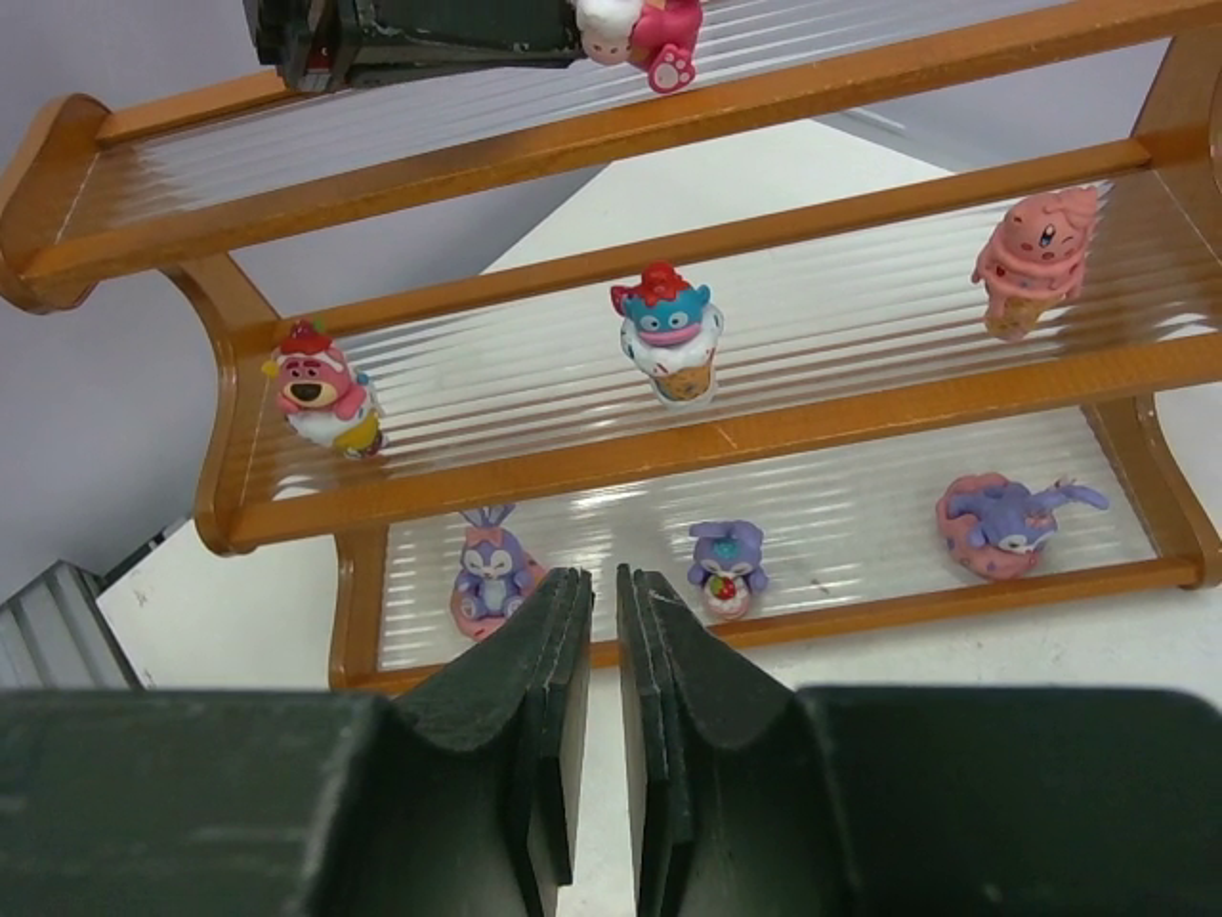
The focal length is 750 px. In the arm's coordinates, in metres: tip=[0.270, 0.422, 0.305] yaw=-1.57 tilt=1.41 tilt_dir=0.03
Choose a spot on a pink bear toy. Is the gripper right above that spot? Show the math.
Pink bear toy: pixel (1033, 258)
Where the gripper would land: (713, 775)
Error right in the image ≈ 0.149 m
Error up in the image ≈ 0.150 m
Image right, in the arm's axes = (cos(yaw), sin(yaw)) = (cos(-1.57), sin(-1.57)) = (0.001, -1.000)
Image up, in the arm's axes = (-sin(yaw), cos(yaw)) = (1.000, 0.001)
Move = error right × image right + error up × image up = 0.149 × (0.001, -1.000) + 0.150 × (1.000, 0.001) = (0.150, -0.149) m
Target = tip + move = (0.270, 0.422) + (0.150, -0.149) = (0.420, 0.273) m
Distance to move = √(0.150² + (-0.149)²) = 0.211 m
Lined up (within 0.02 m)? 0.211 ≥ 0.02, so no
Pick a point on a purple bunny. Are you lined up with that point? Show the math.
Purple bunny: pixel (1016, 516)
Where the gripper would land: (713, 775)
Error right in the image ≈ 0.170 m
Error up in the image ≈ 0.112 m
Image right, in the arm's axes = (cos(yaw), sin(yaw)) = (cos(-1.57), sin(-1.57)) = (0.001, -1.000)
Image up, in the arm's axes = (-sin(yaw), cos(yaw)) = (1.000, 0.001)
Move = error right × image right + error up × image up = 0.170 × (0.001, -1.000) + 0.112 × (1.000, 0.001) = (0.112, -0.170) m
Target = tip + move = (0.270, 0.422) + (0.112, -0.170) = (0.382, 0.252) m
Distance to move = √(0.112² + (-0.170)²) = 0.204 m
Lined up (within 0.02 m)? 0.204 ≥ 0.02, so no
